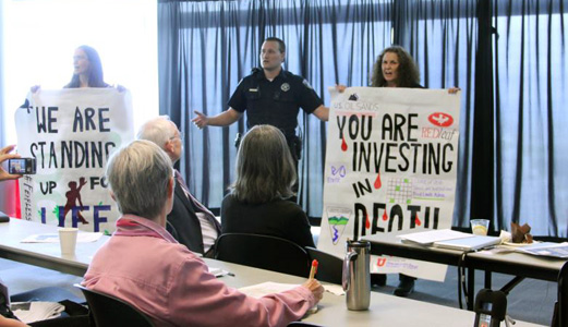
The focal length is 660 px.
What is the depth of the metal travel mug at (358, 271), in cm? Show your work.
Endpoints: (356, 240), (356, 310)
True span ≈ 17.9 cm
Span in the image = 310 − 240 = 70 px
Depth = focal length × true span / span in the image = 660 × 17.9 / 70 = 168.8 cm
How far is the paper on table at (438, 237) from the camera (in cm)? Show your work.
Endpoints: (403, 241), (470, 233)
True span ≈ 28.2 cm
Span in the image = √((470 − 403)² + (241 − 233)²) = 67 px
Depth = focal length × true span / span in the image = 660 × 28.2 / 67 = 277.8 cm
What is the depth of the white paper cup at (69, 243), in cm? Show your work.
Endpoints: (68, 227), (68, 255)
True span ≈ 10.1 cm
Span in the image = 255 − 227 = 28 px
Depth = focal length × true span / span in the image = 660 × 10.1 / 28 = 238.1 cm
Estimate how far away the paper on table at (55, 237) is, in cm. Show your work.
Endpoints: (24, 238), (101, 236)
True span ≈ 31.1 cm
Span in the image = √((101 − 24)² + (238 − 236)²) = 77 px
Depth = focal length × true span / span in the image = 660 × 31.1 / 77 = 266.6 cm
